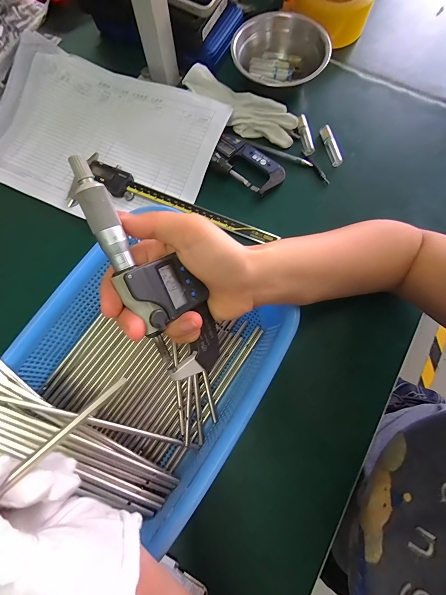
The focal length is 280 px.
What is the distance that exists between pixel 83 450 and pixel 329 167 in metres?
0.429

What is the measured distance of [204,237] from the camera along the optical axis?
18.2 centimetres

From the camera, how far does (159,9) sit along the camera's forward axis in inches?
12.81

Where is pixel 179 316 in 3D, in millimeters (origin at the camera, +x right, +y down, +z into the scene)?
(-29, 13, 192)

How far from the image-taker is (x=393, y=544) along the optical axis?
206 millimetres

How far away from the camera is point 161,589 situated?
0.569ft

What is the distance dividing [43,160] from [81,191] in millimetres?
305

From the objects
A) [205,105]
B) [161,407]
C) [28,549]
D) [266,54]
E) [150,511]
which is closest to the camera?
[28,549]

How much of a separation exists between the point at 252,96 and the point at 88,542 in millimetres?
459

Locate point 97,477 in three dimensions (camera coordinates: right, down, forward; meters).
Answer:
(-0.113, 0.163, 0.256)

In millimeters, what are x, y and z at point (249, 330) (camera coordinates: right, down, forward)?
(31, 38, 325)

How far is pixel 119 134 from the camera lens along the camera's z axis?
0.392 m

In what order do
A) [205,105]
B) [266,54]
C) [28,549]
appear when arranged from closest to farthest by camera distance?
[28,549] < [205,105] < [266,54]

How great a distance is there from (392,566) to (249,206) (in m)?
0.375

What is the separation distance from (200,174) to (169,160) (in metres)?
0.048

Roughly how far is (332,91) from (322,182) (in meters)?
0.169

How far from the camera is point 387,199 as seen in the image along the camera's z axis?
379mm

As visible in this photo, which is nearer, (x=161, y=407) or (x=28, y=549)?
(x=28, y=549)

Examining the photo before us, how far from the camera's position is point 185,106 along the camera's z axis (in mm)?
377

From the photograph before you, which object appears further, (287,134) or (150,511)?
(287,134)

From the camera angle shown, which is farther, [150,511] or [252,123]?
[252,123]

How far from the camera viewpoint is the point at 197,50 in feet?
1.270

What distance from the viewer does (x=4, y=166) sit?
38.7 cm
